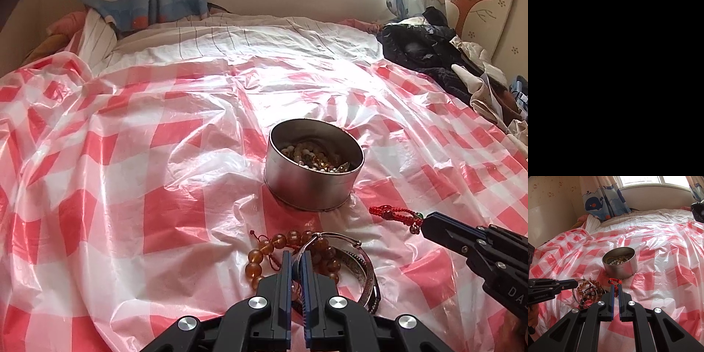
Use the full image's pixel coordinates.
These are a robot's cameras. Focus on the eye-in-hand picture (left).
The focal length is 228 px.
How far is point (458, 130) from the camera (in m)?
0.418
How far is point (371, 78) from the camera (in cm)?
48.8
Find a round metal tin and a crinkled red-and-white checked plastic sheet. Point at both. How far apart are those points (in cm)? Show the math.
Round metal tin: pixel (312, 182), depth ≈ 19.8 cm
Crinkled red-and-white checked plastic sheet: pixel (147, 182), depth ≈ 17.6 cm
Difference across the image ≈ 15.0 cm
Depth difference = 19.8 - 17.6 = 2.2 cm
Straight-line distance = sqrt(difference across the image^2 + depth difference^2) = sqrt(15.0^2 + 2.2^2) = 15.2 cm
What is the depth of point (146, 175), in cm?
17.9
